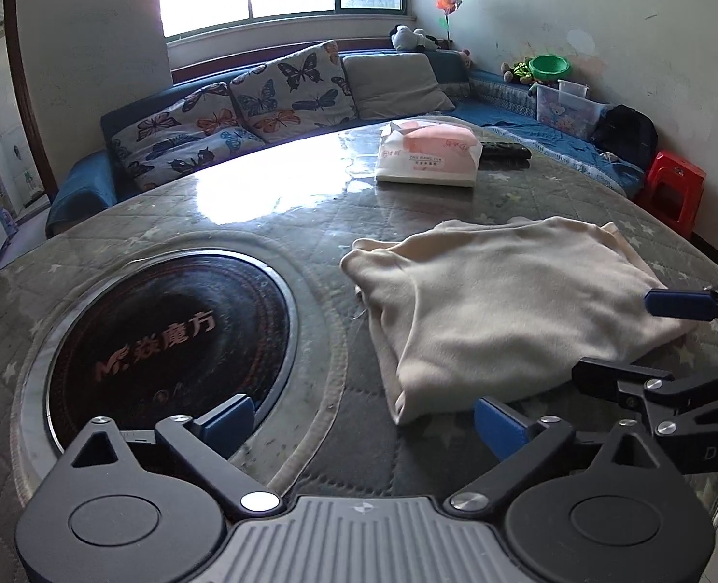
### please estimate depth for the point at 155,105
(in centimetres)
135.7 centimetres

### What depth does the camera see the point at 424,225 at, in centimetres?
34.1 centimetres

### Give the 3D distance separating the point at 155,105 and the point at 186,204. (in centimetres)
144.5 centimetres

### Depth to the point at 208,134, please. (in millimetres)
1422 millimetres

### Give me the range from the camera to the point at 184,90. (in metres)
1.408 metres

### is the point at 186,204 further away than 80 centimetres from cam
No

